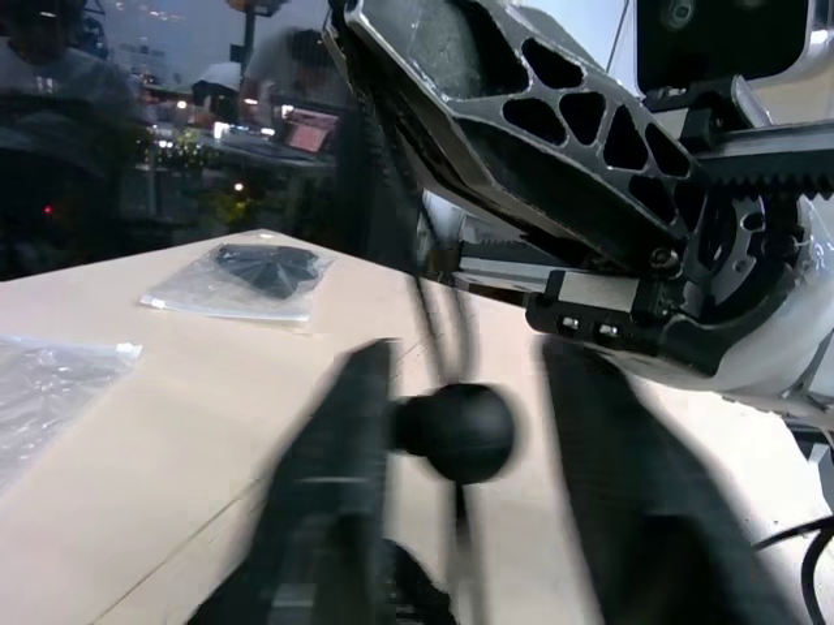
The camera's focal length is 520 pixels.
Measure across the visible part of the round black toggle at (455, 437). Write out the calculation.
True span ≈ 2.0 cm
Edge pixels: (455, 383), (455, 482)
Apparent span = 482 - 383 = 99 px
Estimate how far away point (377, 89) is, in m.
0.07
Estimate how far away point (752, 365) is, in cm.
10.1
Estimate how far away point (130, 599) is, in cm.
24.3
